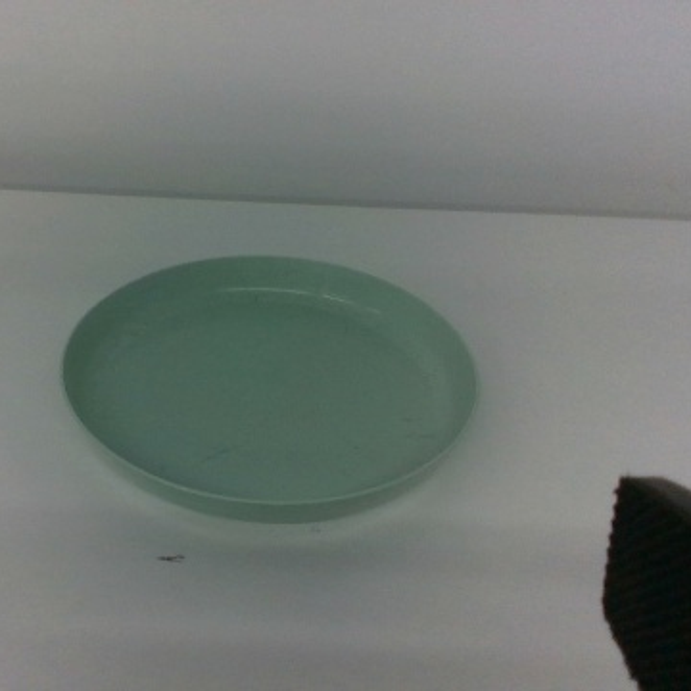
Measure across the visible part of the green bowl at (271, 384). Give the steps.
True size ≈ 18.8 cm
Edges: (64, 354), (465, 421)
Size in the image = sqrt((465 - 64)^2 + (421 - 354)^2) = 407 px
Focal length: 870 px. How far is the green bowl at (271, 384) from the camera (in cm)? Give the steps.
Depth = focal length * true size / size in the image = 870 * 18.8 / 407 = 40.2 cm
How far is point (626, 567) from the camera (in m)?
0.122
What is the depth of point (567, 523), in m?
0.352
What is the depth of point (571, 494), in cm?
36.5
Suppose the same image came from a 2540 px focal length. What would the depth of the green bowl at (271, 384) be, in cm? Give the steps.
Depth = focal length * true size / size in the image = 2540 * 18.8 / 407 = 117.3 cm
